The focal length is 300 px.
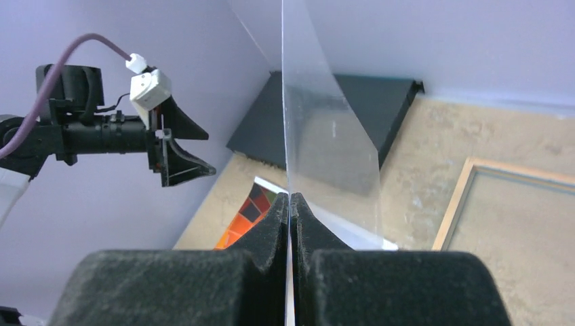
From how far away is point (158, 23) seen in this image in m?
0.684

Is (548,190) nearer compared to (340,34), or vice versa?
(548,190)

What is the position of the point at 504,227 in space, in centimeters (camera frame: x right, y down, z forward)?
(34.4, 9.7, 47.4)

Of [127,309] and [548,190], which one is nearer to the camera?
[127,309]

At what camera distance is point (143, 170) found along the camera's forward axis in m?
0.743

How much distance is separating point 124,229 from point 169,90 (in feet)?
1.677

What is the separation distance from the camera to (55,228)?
63.8cm

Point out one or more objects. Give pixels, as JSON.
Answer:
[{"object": "clear sheet", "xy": [325, 136]}]

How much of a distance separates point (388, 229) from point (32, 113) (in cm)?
56.7

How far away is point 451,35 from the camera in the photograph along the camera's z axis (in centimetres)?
52.5

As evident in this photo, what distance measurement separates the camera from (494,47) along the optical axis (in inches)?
19.69

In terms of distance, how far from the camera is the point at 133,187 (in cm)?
73.6

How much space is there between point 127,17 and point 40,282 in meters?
0.614

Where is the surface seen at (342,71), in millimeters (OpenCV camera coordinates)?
(130, -254, 776)

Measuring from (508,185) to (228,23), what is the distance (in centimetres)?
76.5

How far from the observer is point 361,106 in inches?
26.83

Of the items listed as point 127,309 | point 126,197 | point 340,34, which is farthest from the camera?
point 126,197

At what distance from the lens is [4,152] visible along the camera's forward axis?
1.065ft
